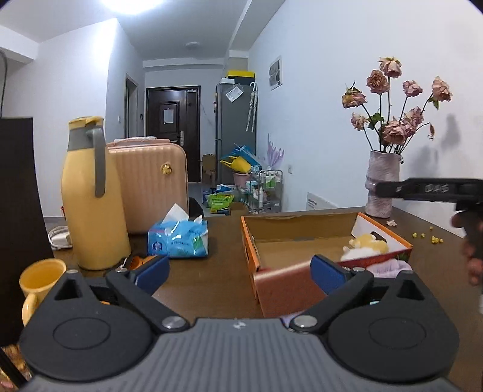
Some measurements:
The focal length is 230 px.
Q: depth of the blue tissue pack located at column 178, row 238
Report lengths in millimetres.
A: Roughly 461 millimetres from the viewpoint.
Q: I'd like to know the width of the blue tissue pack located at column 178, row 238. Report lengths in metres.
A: Looks like 0.129 metres.
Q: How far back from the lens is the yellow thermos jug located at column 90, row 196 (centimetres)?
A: Roughly 35.6 centimetres.
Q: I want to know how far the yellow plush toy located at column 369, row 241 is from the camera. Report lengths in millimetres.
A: The yellow plush toy located at column 369, row 241 sits about 421 millimetres away.
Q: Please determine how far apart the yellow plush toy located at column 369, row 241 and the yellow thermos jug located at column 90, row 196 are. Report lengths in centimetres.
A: I'd say 56.8 centimetres.
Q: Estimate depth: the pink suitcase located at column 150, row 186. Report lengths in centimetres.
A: That's 52.9 centimetres.
